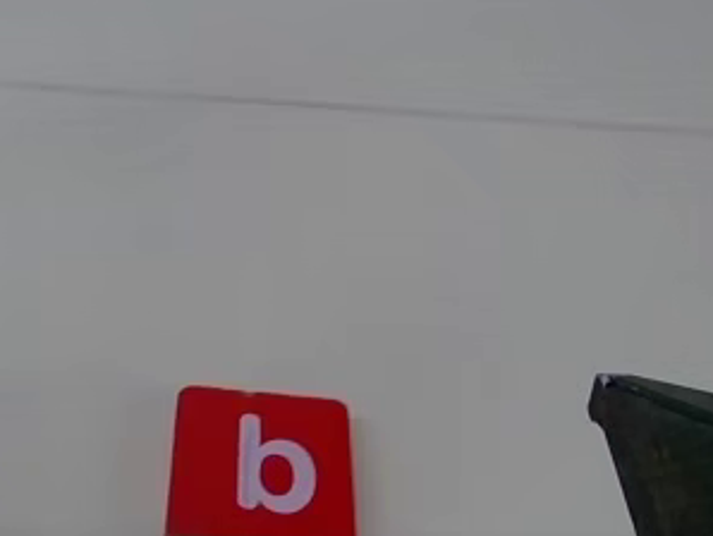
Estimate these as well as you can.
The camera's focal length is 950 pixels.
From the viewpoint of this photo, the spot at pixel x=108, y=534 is 169 mm away.
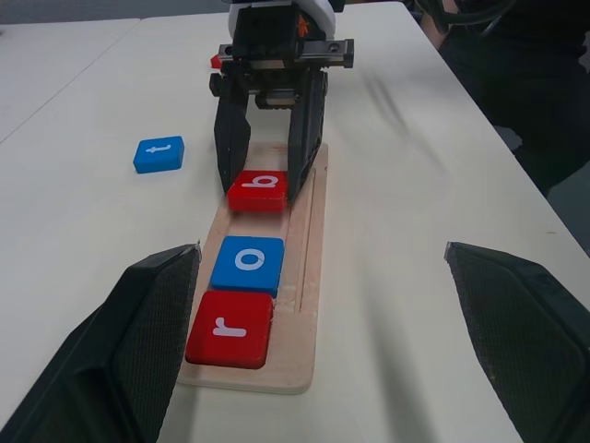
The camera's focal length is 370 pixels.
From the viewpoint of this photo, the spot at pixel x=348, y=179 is 230 mm away.
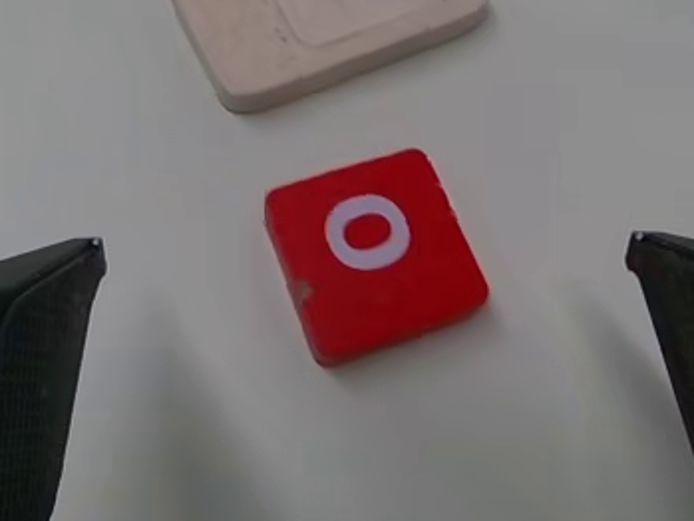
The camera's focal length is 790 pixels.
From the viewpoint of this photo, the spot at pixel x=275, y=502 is 138 mm away.
